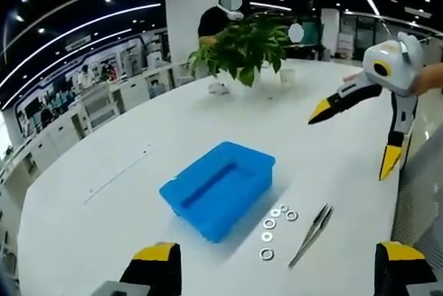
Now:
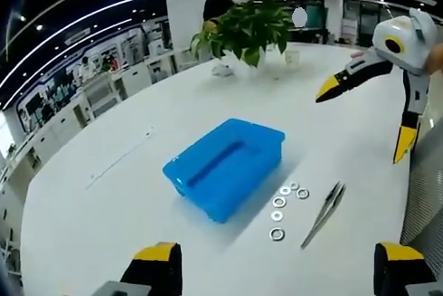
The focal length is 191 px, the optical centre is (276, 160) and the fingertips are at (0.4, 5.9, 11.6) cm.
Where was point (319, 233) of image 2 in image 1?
[307, 253]
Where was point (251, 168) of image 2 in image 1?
[244, 191]
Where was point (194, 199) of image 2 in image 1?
[189, 219]
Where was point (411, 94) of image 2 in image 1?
[398, 115]
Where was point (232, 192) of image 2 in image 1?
[225, 215]
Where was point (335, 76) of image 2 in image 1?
[327, 99]
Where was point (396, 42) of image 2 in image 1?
[384, 66]
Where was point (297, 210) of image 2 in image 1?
[286, 231]
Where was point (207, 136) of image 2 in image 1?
[202, 158]
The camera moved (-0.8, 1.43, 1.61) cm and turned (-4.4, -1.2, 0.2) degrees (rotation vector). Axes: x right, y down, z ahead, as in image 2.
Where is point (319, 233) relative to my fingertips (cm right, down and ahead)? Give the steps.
In image 1: (307, 253)
Lens distortion: too large to triangulate
Depth ≈ 22.7 cm
Right of the camera ≈ 5.5 cm
Down from the camera ≈ 9.3 cm
Offset = (right, down, depth) - fingertips = (5.5, 9.3, 22.7) - (0.4, 5.9, 11.6) = (5.1, 3.4, 11.1) cm
Between the fingers? no
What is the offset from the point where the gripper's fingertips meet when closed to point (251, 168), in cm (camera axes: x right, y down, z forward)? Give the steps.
In image 1: (244, 191)
Lens distortion: small
Without the rotation = (244, 191) rotated by (4.4, 1.2, -0.2) degrees = (248, 176)
Disparity in y = 176 - 168 = 8 px, too small to triangulate
Depth ≈ 25.7 cm
Right of the camera = (x - centre x) · depth / focal length = (251 - 276) · 25.7 / 191 = -3.4 cm
Down from the camera = (y - centre y) · depth / focal length = (168 - 160) · 25.7 / 191 = 1.1 cm
Offset = (right, down, depth) - fingertips = (-3.4, 1.1, 25.7) - (0.4, 5.9, 11.6) = (-3.8, -4.8, 14.1) cm
Between the fingers? no
